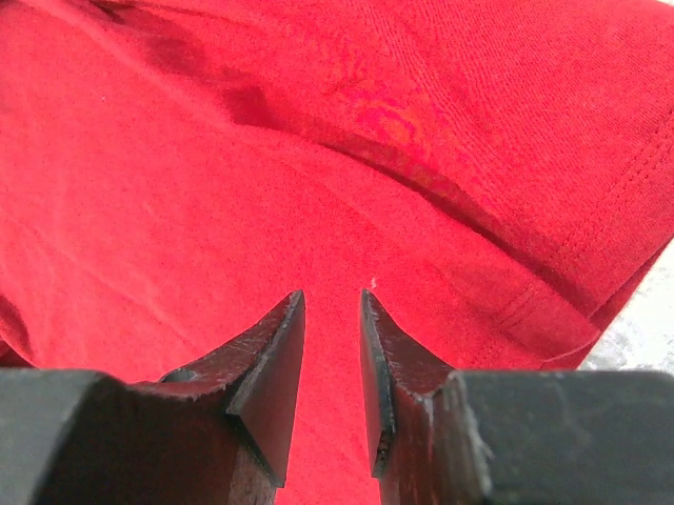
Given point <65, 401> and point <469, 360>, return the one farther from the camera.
Point <469, 360>.
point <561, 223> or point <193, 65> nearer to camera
Point <561, 223>.
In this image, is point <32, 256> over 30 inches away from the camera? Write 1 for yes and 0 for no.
0
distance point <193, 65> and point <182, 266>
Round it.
5 inches.
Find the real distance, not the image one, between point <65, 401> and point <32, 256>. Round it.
15 inches.
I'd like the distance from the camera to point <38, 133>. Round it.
11 inches.
